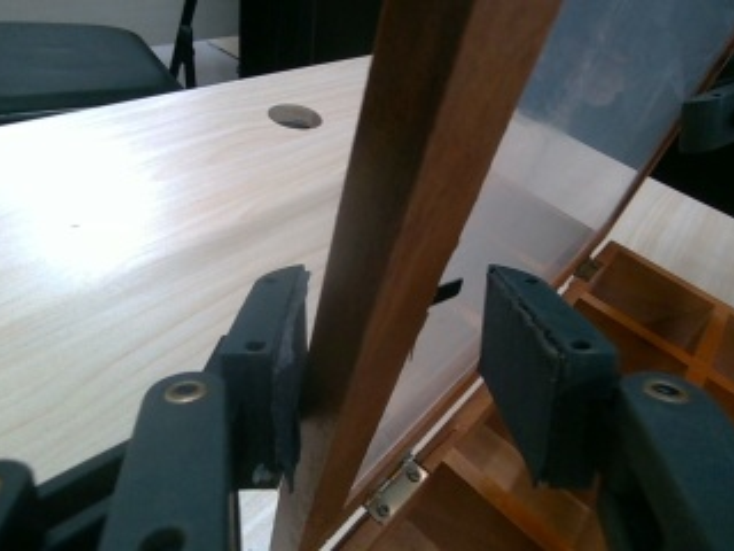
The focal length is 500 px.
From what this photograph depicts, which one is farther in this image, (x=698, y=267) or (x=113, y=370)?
(x=698, y=267)

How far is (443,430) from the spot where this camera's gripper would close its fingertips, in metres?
0.083

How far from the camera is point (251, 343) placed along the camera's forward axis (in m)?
0.073

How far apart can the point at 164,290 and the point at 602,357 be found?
242mm

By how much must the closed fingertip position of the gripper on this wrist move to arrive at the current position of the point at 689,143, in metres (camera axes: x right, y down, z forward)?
(0.133, -0.063, 0.106)

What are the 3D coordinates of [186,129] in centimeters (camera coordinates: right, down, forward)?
(-14.5, -11.7, 39.3)

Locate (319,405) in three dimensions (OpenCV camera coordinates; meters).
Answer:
(-0.007, 0.020, 0.078)

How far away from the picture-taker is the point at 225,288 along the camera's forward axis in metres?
0.275

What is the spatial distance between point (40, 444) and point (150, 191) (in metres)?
0.182

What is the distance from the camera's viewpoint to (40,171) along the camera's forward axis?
315 millimetres

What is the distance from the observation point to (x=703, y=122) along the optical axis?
0.211m

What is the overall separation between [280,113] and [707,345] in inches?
14.38

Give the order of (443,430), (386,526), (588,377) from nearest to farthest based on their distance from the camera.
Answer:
(588,377), (386,526), (443,430)

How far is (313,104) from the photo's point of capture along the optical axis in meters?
0.481

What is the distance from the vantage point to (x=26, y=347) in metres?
0.220

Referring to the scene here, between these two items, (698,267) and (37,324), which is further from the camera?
(698,267)

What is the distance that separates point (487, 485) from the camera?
0.165 meters

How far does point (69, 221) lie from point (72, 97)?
726mm

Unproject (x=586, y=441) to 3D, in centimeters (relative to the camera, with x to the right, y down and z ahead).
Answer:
(2.9, 2.2, 6.8)

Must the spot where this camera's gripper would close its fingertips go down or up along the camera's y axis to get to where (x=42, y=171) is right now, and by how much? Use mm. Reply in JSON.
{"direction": "up", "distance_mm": 75}

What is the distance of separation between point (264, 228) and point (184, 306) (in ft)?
0.276

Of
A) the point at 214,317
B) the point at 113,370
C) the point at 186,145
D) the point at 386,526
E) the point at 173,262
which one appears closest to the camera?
the point at 386,526

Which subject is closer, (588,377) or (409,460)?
(588,377)

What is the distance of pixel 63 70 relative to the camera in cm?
90.1

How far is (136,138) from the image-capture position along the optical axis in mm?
367

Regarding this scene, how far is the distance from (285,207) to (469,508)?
233mm

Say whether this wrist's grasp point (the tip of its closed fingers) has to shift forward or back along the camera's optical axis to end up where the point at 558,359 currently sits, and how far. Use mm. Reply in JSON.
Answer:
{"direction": "back", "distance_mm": 46}
